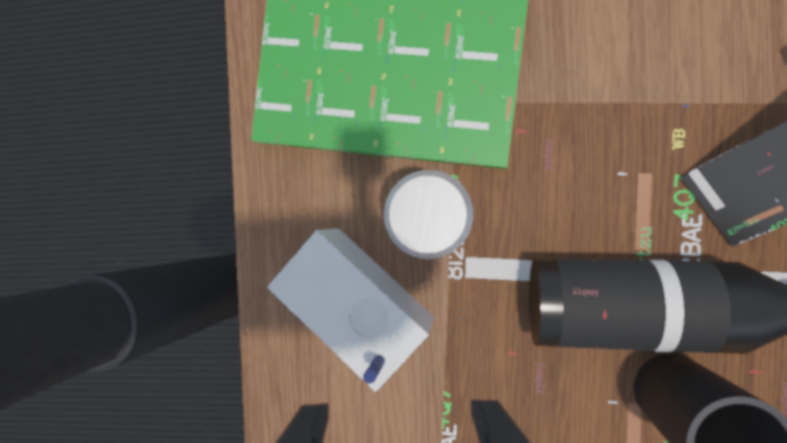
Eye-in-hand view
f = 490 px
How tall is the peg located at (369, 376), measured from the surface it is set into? roughly 37 millimetres
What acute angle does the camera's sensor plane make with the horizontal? roughly 8°
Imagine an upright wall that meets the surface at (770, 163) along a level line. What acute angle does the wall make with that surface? roughly 55°
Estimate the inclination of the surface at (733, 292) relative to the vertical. roughly 63°
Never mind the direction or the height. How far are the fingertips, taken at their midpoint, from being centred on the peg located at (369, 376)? roughly 67 millimetres
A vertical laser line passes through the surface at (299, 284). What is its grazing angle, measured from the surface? roughly 90°
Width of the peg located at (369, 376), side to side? roughly 9 millimetres
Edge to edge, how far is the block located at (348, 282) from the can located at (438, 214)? roughly 42 millimetres
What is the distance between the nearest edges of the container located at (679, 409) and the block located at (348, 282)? roughly 168 millimetres
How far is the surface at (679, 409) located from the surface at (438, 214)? roughly 205 millimetres
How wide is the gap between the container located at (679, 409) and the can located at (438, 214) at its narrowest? roughly 176 millimetres
